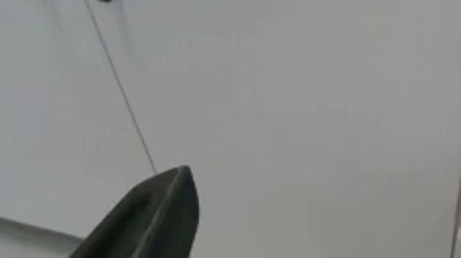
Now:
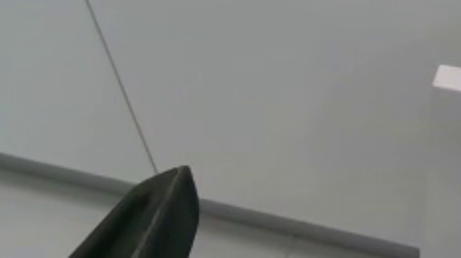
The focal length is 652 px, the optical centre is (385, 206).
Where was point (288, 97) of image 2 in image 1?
[304, 206]
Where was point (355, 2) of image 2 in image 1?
[361, 147]
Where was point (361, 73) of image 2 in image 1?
[365, 194]
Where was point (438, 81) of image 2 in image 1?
out of view
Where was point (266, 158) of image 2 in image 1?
[284, 248]
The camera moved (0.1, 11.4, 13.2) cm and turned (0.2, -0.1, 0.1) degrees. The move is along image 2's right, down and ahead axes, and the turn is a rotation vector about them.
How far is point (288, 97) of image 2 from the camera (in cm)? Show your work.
Same point in image 1: (304, 206)
Lens distortion: small
Without the rotation = (304, 206) rotated by (-0.2, 0.1, -0.1) degrees = (305, 208)
Disparity in y = 208 − 97 = 111 px
Pixels from centre = 208 − 206 = 2 px
Depth = (focal length × move down − pixels from centre × move ahead) / disparity = (652 × 11.4 − 2 × 13.2) / 111 = (7432.8 − 26.4) / 111 = 7406.4 / 111 = 66.7 cm
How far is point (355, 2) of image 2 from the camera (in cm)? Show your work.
Same point in image 1: (361, 147)
Lens distortion: small
Without the rotation = (361, 147) rotated by (-0.2, 0.1, -0.1) degrees = (362, 149)
Disparity in y = 149 − 2 = 147 px
Pixels from centre = 149 − 206 = -57 px
Depth = (focal length × move down − pixels from centre × move ahead) / disparity = (652 × 11.4 − (-57) × 13.2) / 147 = (7432.8 − (-752.4)) / 147 = 8185.2 / 147 = 55.7 cm
